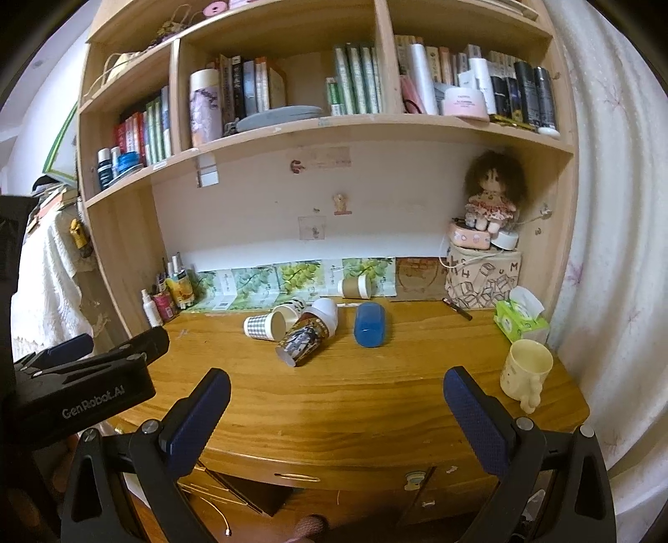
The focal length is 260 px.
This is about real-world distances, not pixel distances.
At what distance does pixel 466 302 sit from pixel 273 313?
0.493 meters

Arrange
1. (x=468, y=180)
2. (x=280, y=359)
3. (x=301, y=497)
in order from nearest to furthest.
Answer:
(x=280, y=359) → (x=468, y=180) → (x=301, y=497)

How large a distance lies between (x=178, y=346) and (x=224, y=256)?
0.326m

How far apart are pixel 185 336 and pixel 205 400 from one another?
2.219 ft

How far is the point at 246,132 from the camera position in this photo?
13.29 inches

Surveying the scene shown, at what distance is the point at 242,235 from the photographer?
2.422 feet

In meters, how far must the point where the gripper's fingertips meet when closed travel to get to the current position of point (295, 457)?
0.299

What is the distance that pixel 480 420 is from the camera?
0.075m

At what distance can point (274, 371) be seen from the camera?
0.509 metres

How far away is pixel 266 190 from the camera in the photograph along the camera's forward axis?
0.669 m

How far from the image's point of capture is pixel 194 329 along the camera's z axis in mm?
668

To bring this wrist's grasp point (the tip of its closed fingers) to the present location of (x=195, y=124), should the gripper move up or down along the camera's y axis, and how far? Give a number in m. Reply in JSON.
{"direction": "up", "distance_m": 0.356}

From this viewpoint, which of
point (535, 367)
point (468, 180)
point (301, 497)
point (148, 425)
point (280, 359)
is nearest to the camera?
point (148, 425)

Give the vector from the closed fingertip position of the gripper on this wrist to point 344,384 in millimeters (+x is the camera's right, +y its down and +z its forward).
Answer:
(11, 130, 336)

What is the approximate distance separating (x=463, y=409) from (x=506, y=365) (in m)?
0.389

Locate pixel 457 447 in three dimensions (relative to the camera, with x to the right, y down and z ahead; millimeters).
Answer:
(183, 233, 314)

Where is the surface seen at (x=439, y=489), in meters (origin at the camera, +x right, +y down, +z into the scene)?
(0.202, 0.390, 0.380)

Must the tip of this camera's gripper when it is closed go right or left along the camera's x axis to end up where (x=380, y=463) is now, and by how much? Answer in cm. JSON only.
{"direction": "right", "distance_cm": 6.1}

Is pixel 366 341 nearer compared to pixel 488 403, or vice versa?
pixel 488 403

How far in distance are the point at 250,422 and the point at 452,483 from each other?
399 millimetres

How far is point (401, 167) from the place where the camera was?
61.2cm

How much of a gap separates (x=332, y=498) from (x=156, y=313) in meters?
0.950

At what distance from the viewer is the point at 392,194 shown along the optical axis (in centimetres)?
65.2

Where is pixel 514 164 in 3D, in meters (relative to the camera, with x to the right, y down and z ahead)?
(0.468, -0.347, 0.497)

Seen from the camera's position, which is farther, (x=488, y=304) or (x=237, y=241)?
(x=237, y=241)

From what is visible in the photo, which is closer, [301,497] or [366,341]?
[366,341]

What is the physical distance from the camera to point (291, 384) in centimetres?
47.2
